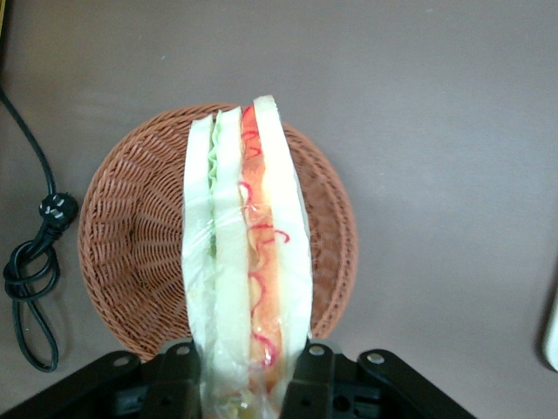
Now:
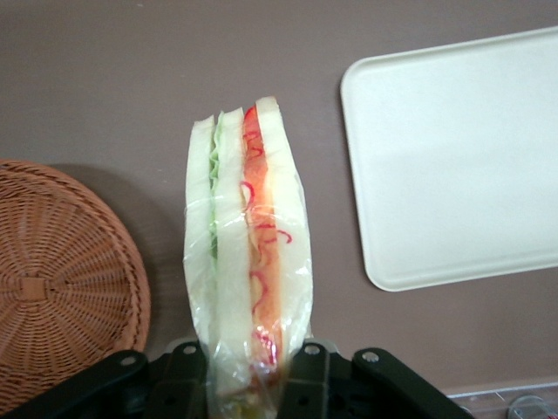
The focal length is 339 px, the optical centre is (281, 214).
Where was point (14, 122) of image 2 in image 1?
[261, 77]
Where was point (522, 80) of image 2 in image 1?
out of view
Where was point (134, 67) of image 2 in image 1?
[399, 67]
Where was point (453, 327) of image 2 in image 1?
out of view
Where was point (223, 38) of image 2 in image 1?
[498, 71]
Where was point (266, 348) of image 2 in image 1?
moved
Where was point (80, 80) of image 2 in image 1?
[341, 60]
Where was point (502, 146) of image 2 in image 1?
out of view
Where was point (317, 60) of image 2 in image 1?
out of view
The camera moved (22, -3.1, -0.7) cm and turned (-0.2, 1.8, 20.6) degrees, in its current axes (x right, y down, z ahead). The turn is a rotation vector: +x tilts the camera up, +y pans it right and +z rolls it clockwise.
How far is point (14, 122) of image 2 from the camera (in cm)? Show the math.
In image 1: (261, 77)
Lens distortion: small
Without the rotation = (261, 77) rotated by (0.2, -1.8, -20.6) degrees = (203, 93)
Parallax in x = 203 - 14 = 189 px
Pixels from centre = 203 - 281 = -78 px
Depth = (focal length × move right - pixels from centre × move ahead) / parallax = (339 × 22 - (-78) × (-0.7)) / 189 = (7458 - 54.6) / 189 = 7403.4 / 189 = 39.2 cm
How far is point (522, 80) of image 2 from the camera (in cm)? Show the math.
In image 1: out of view, so can't triangulate
Estimated depth ≈ 38.1 cm
